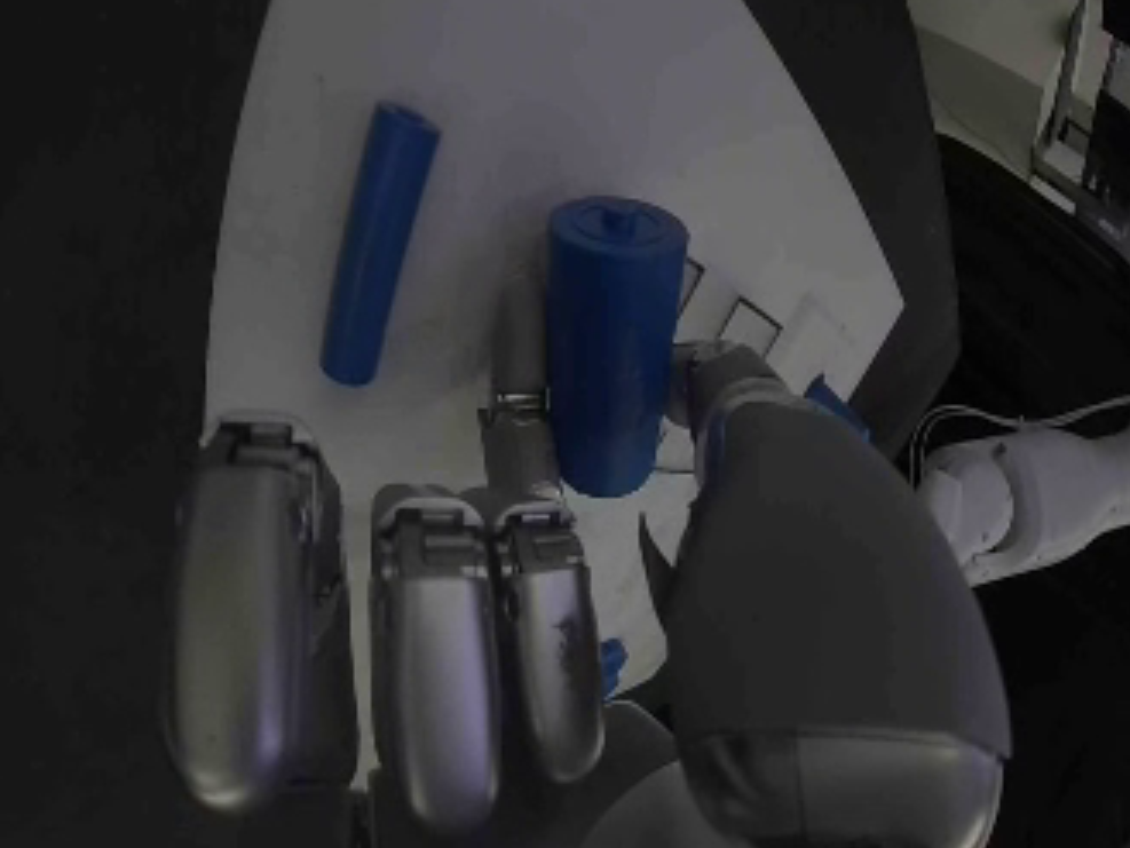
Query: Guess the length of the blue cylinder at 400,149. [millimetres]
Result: 50 mm
